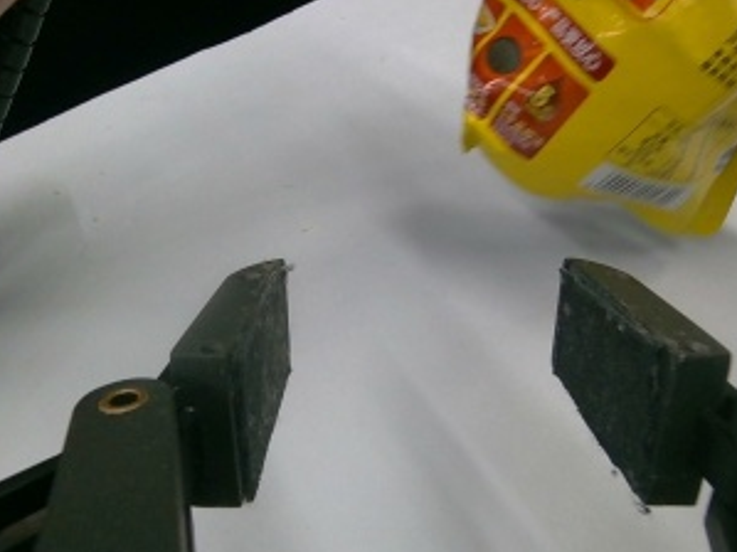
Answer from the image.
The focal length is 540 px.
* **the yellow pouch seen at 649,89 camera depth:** 13.5 cm
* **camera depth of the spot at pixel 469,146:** 18.3 cm
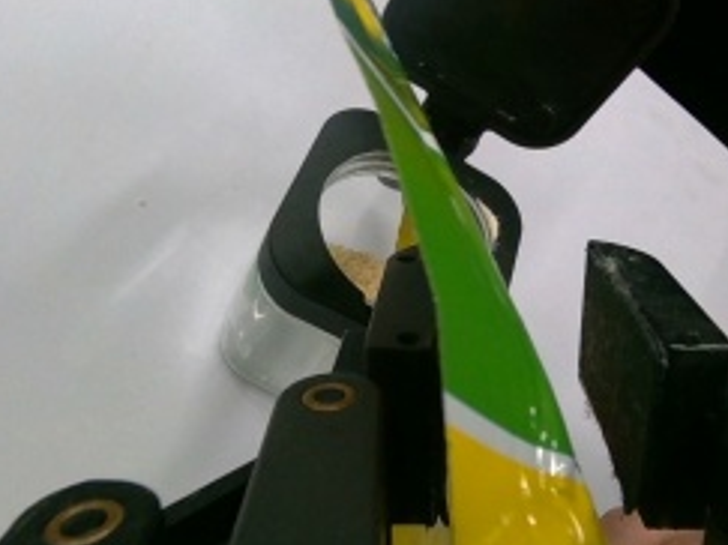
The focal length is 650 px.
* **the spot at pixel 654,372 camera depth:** 7.4 cm
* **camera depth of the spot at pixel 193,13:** 31.3 cm
